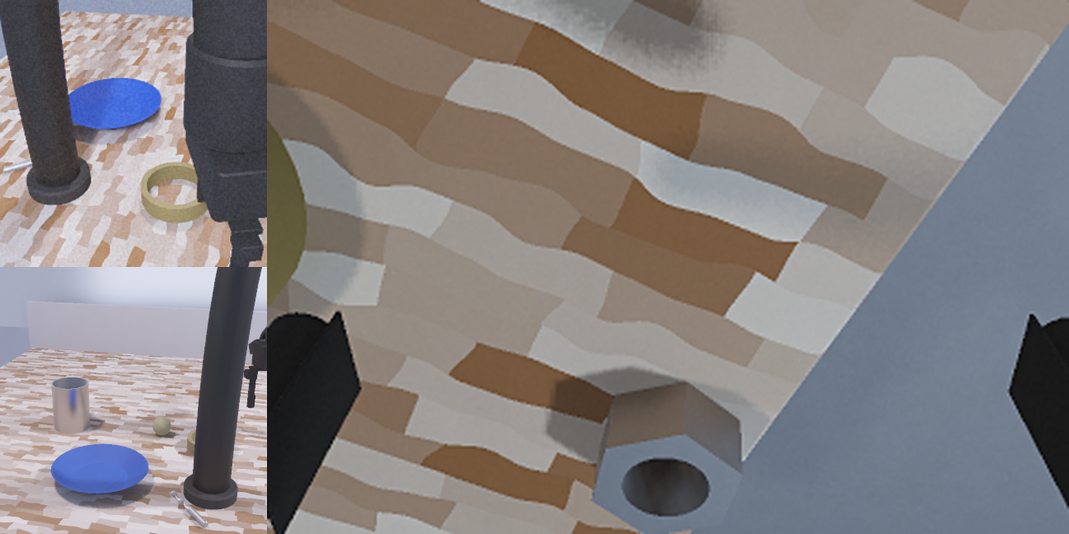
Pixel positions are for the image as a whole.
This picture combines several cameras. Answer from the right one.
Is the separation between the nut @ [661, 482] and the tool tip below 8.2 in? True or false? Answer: true
